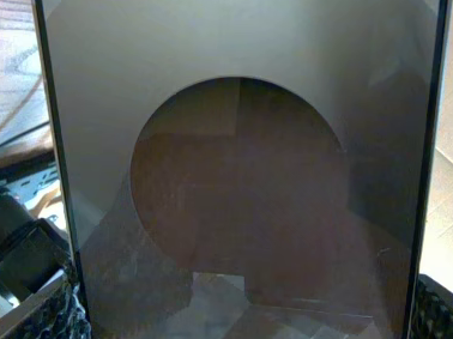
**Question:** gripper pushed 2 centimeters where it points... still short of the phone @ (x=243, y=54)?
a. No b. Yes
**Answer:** a.

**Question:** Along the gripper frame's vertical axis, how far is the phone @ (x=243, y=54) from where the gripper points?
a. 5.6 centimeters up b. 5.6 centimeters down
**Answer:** a.

